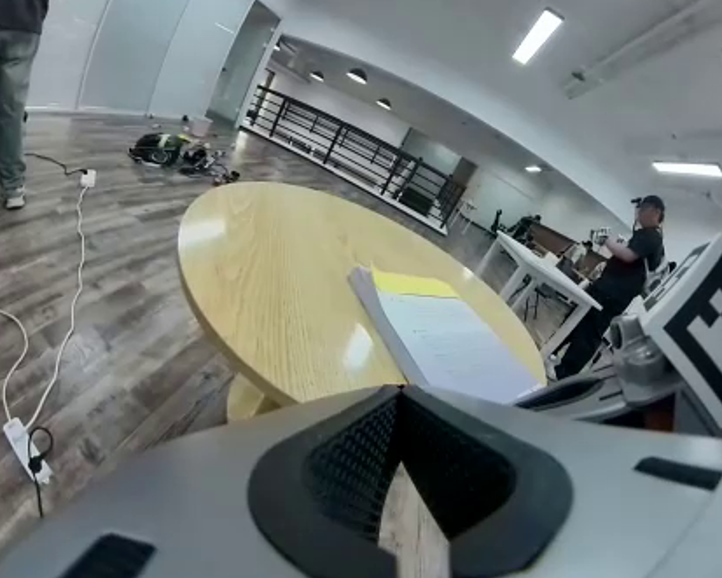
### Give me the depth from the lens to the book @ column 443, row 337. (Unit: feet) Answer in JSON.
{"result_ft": 0.9}

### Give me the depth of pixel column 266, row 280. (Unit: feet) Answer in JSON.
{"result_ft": 0.8}

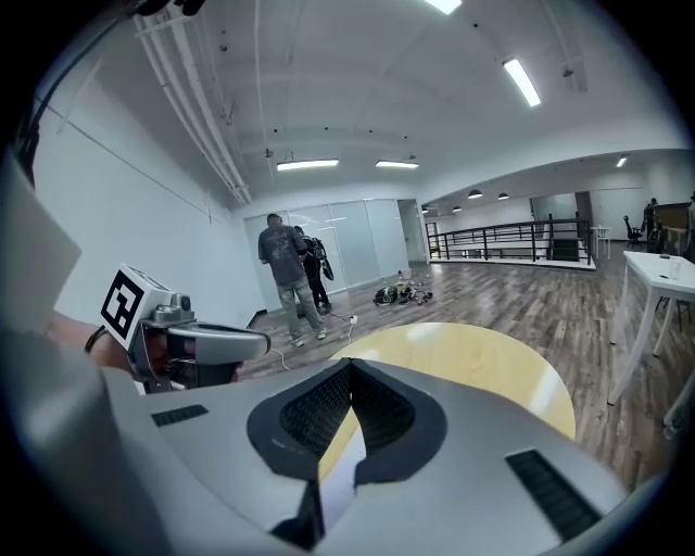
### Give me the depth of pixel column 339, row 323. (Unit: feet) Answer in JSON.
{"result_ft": 7.6}

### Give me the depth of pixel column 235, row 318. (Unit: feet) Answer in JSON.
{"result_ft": 7.3}

